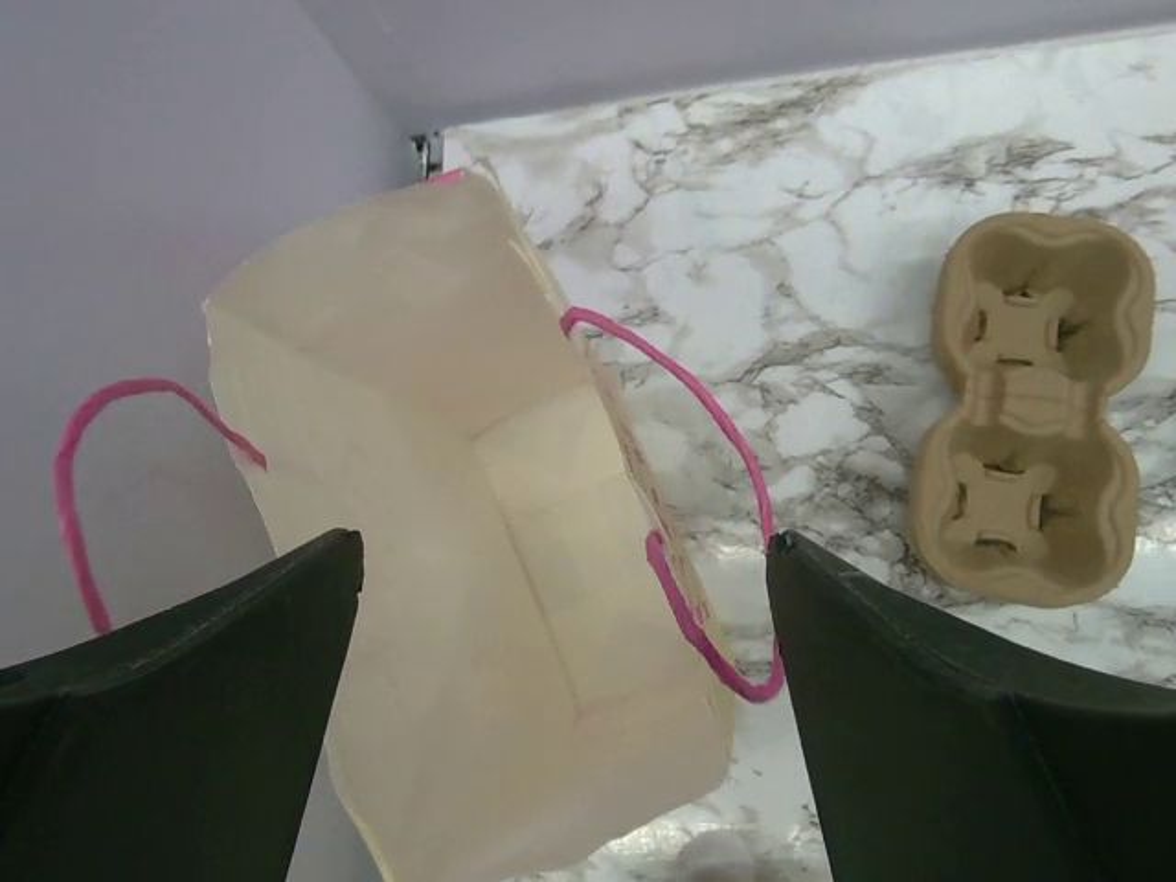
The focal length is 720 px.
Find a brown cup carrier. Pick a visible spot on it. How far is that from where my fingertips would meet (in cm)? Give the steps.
Where the fingertips would meet: at (561, 540), depth ≈ 14.9 cm
Brown cup carrier: at (1026, 478), depth ≈ 41.5 cm
Forward = object depth - fingertip depth = 41.5 - 14.9 = 26.6 cm
Right of the fingertips ≈ 25.8 cm
Down from the fingertips ≈ -0.2 cm
Straight-line distance = sqrt(forward^2 + right^2 + down^2) = sqrt(26.6^2 + 25.8^2 + (-0.2)^2) = 37.1 cm
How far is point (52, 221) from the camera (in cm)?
27.0
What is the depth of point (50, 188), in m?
0.270
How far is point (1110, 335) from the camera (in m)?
0.387
